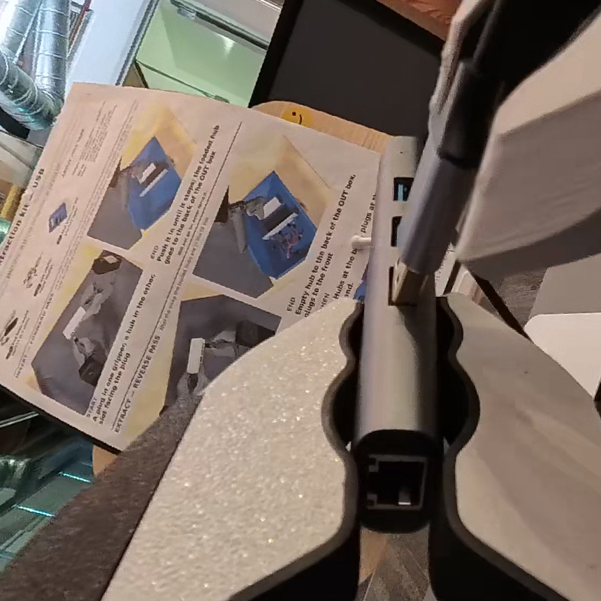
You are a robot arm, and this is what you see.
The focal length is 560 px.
Question: How far into the scene is the spot at pixel (295, 281), counting from the camera?
1. 0.248 m
2. 0.438 m
Answer: 2

Question: Compute the depth of the spot at pixel (277, 530) in camera coordinates.
1. 0.271 m
2. 0.529 m
3. 0.071 m
4. 0.139 m
Answer: 3

Question: Which sits further from the lens, the spot at pixel (496, 523) or the spot at pixel (15, 235)?
1. the spot at pixel (496, 523)
2. the spot at pixel (15, 235)
Answer: 2

Question: how far away is the spot at pixel (357, 108) from the camera in this shot
1. 0.958 m
2. 0.663 m
Answer: 1

Question: Taking 3.6 m as the threshold, is the spot at pixel (363, 597) beyond it from the camera?
1. Yes
2. No
Answer: 2

